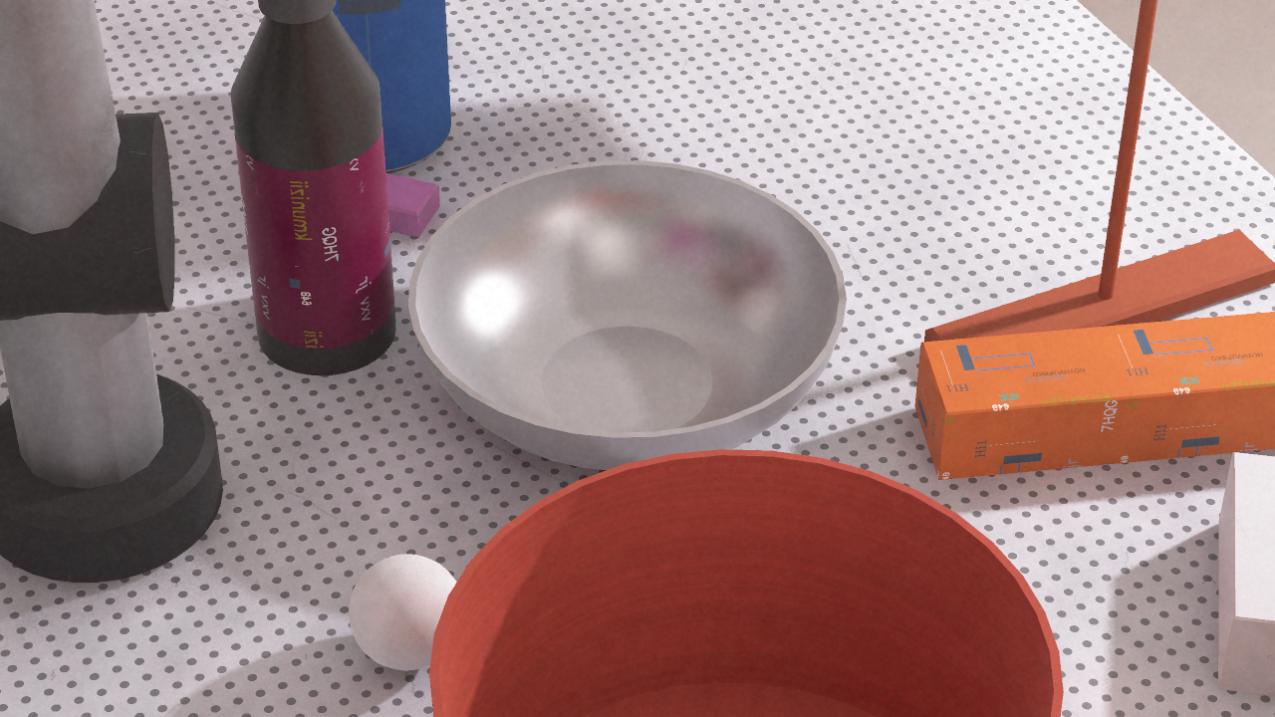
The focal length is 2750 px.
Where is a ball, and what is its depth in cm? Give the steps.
Pixel: (399, 609)
Edge pixels: (379, 663), (415, 554)
Apparent size = sqrt((415 - 379)^2 + (663 - 554)^2) = 115 px
Real size ≈ 4.2 cm
Distance from the camera = focal length * real size / apparent size = 2750 * 4.2 / 115 = 100.4 cm
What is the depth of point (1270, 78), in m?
2.534
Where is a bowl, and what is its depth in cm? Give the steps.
Pixel: (627, 311)
Edge pixels: (420, 345), (842, 274)
Apparent size = sqrt((842 - 420)^2 + (345 - 274)^2) = 428 px
Real size ≈ 17.5 cm
Distance from the camera = focal length * real size / apparent size = 2750 * 17.5 / 428 = 112.4 cm
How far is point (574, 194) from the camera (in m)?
1.179
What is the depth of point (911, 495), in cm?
93.0
